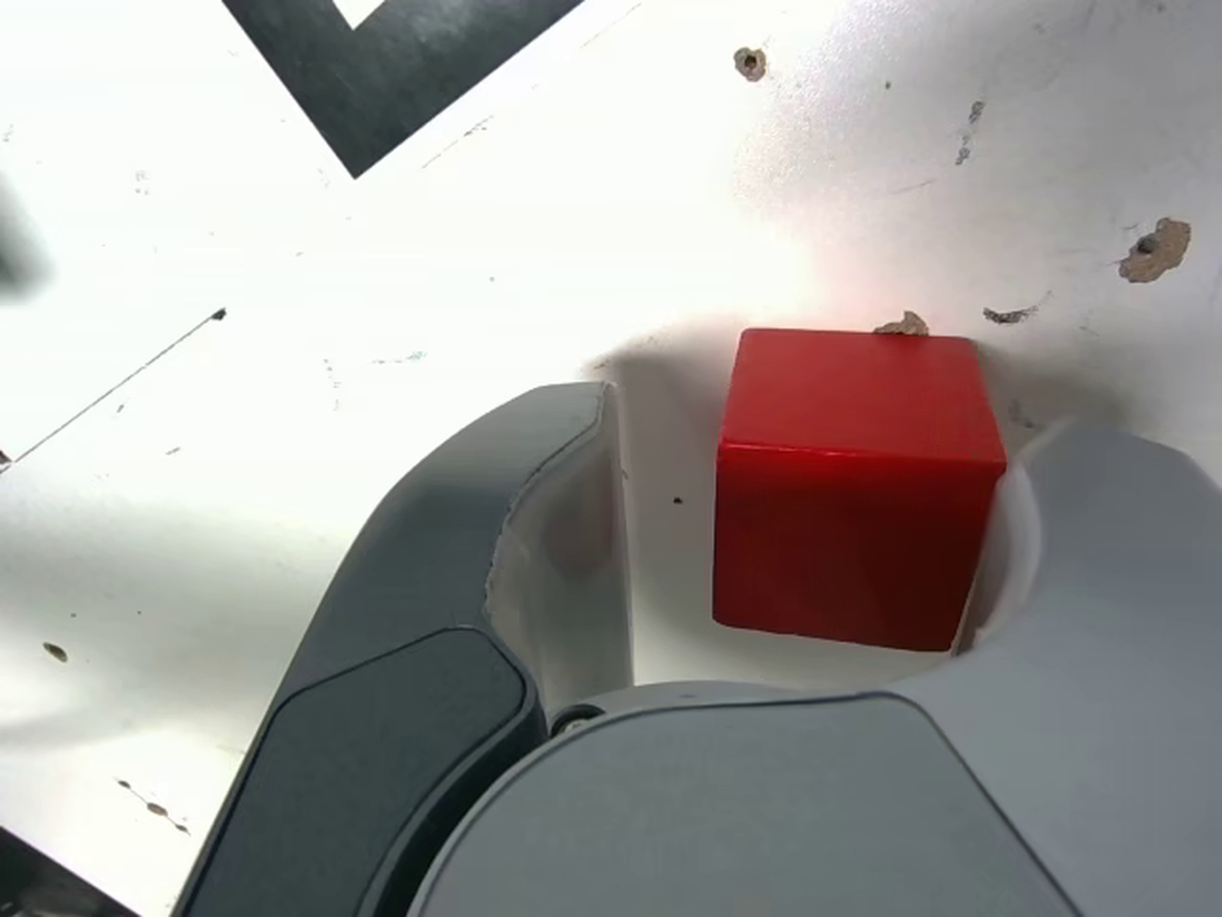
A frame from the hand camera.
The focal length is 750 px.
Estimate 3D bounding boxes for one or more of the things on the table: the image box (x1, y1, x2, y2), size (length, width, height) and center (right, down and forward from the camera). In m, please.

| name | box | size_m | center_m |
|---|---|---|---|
| red cube | [714, 329, 1006, 651] | [0.039, 0.035, 0.044] | [0.040, 0.002, 0.129] |

